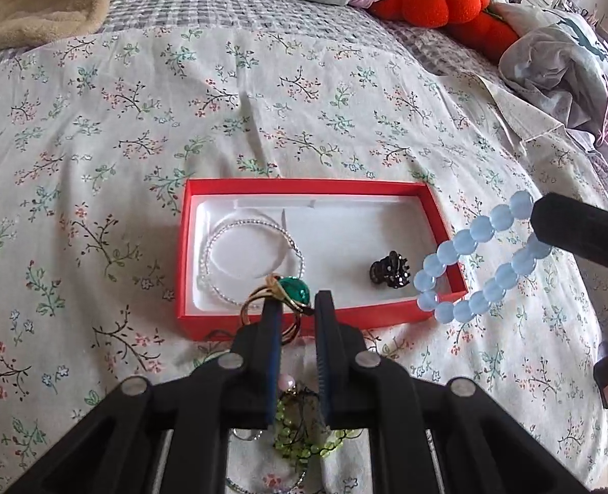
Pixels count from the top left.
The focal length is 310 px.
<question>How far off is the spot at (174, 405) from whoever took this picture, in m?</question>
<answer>About 0.068 m.</answer>
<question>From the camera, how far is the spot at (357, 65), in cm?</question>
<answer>About 38.8 cm.</answer>
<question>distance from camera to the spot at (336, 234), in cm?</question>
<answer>About 21.5 cm.</answer>
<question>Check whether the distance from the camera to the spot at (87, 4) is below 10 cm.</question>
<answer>Nope.</answer>
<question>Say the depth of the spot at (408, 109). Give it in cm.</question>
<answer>About 40.2 cm.</answer>
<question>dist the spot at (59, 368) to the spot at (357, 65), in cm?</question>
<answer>About 48.0 cm.</answer>
